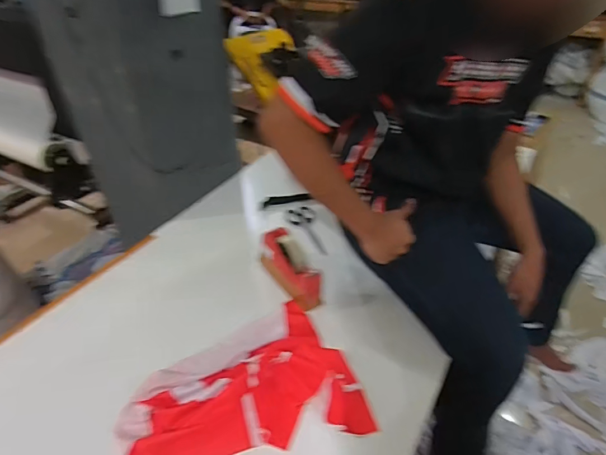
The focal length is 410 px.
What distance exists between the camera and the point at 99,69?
3.092 feet

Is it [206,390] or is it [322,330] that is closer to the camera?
[206,390]

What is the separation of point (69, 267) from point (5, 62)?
1067 millimetres

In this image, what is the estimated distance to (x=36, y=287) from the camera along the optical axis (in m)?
1.594

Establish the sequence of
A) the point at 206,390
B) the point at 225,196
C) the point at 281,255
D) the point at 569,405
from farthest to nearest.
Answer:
1. the point at 569,405
2. the point at 225,196
3. the point at 281,255
4. the point at 206,390

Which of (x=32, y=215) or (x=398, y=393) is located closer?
(x=398, y=393)

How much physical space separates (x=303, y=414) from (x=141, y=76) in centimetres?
77.3

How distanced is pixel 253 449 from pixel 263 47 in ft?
5.322

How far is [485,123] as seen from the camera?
34.29 inches

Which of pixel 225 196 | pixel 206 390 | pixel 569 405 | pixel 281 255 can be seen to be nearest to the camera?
pixel 206 390

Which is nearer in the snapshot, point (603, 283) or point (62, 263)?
point (62, 263)

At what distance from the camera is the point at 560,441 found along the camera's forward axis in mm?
1465

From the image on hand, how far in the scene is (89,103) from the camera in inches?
43.08

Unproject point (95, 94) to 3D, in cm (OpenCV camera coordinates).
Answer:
(-51.7, -33.2, 103.5)

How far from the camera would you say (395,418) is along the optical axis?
71.1 centimetres

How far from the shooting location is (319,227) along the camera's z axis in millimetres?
1133

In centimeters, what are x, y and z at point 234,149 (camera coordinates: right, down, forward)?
(-20.8, -23.6, 125.8)

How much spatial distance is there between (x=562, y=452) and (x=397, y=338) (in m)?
1.083

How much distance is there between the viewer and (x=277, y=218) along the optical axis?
3.821 feet

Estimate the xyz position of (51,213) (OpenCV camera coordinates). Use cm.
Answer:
(-151.8, -8.5, 250.6)

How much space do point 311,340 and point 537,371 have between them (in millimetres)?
1256

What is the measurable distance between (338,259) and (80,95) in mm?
802

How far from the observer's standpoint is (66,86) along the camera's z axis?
1113mm
